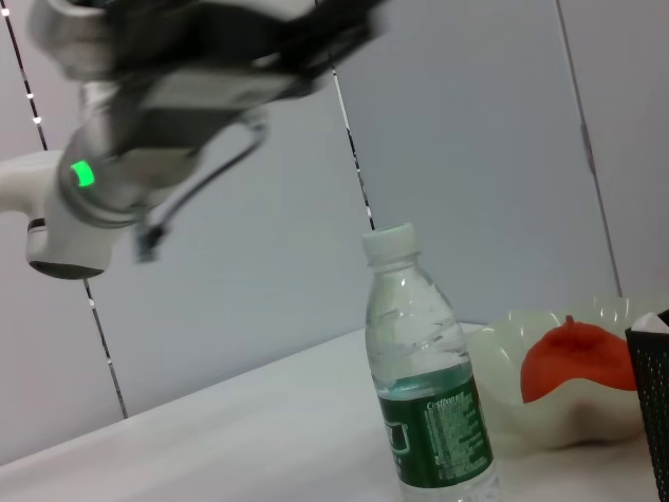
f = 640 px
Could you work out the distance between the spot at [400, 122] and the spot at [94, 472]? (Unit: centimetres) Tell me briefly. About 54 centimeters, straight-line.
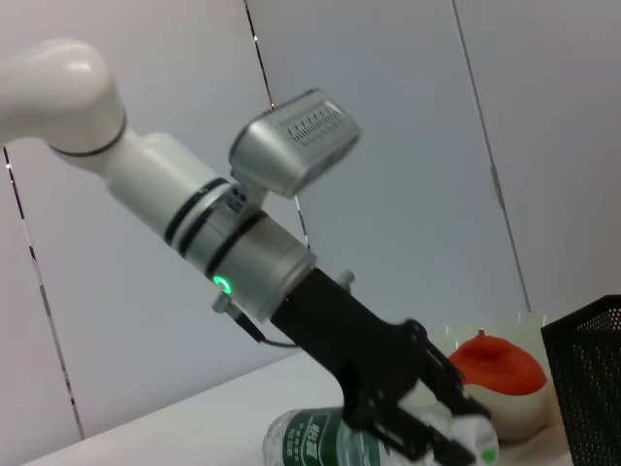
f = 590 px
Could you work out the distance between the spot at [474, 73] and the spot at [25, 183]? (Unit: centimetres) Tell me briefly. About 59 centimeters, straight-line.
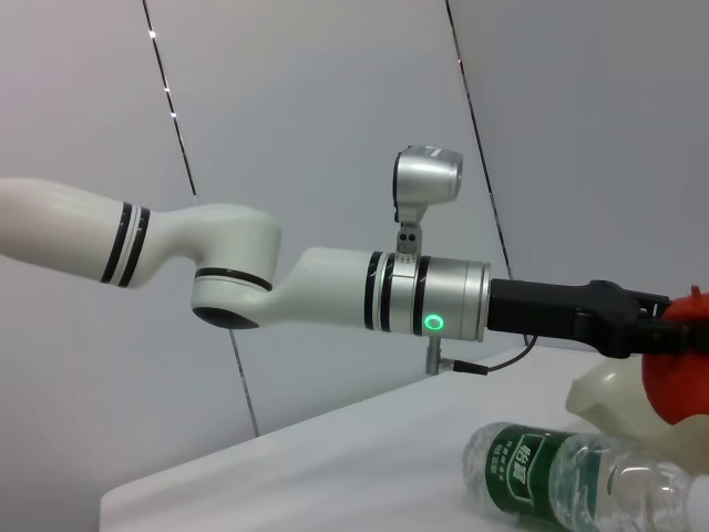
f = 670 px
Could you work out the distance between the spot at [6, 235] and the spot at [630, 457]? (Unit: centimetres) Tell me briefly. About 43 centimeters, straight-line.
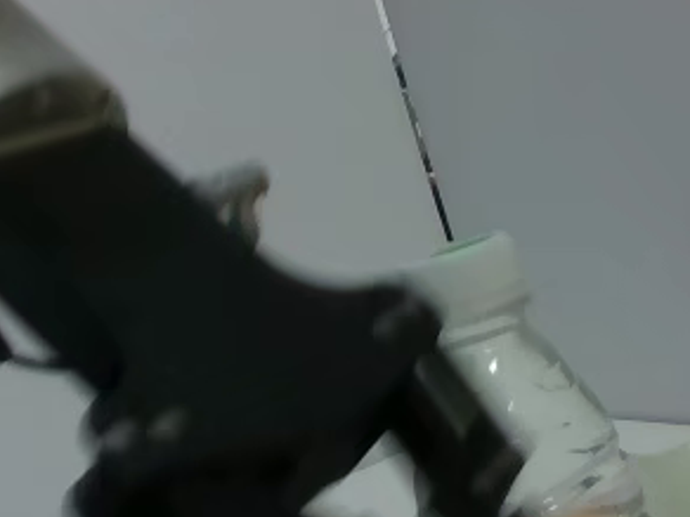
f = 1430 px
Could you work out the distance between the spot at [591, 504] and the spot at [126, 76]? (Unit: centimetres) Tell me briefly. About 57 centimeters, straight-line.
